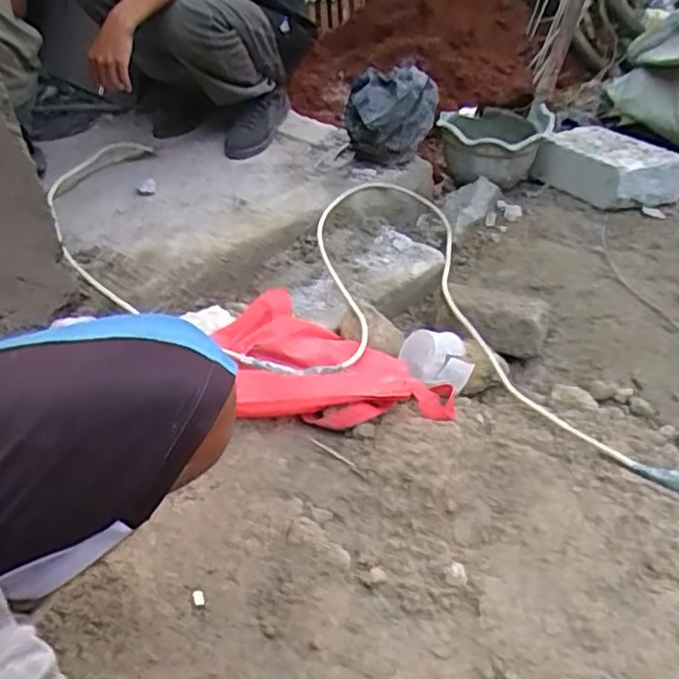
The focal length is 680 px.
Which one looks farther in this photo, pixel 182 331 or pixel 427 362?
pixel 427 362

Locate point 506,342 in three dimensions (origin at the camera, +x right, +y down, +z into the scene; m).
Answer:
(0.274, 0.006, 1.107)

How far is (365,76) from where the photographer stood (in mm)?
1339

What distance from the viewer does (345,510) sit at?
33.00 inches

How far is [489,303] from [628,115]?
86.0 centimetres

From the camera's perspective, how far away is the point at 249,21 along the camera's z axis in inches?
58.95

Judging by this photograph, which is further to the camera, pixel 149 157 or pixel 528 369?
pixel 149 157

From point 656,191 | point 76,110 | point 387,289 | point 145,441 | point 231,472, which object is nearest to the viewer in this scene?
point 145,441

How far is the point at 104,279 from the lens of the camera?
116.2 cm

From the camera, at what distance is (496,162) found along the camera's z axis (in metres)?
1.464

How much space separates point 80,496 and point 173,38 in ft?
3.916

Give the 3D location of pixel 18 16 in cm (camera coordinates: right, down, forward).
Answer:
(-66.7, -67.3, 139.9)

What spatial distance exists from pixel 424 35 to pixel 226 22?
972mm

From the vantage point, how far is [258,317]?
105.4cm

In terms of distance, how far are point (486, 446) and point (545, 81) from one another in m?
1.276

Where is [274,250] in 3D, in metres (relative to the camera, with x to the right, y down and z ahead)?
(-0.122, -0.168, 1.278)

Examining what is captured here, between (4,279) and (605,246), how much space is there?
1069 millimetres

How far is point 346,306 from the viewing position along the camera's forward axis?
118.0 cm

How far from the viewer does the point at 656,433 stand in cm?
97.8

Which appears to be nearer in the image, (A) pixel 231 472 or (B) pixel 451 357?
(A) pixel 231 472

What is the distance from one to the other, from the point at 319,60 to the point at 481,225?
4.190 feet

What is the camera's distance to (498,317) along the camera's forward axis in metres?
1.113

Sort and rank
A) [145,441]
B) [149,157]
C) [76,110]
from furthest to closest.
[76,110], [149,157], [145,441]
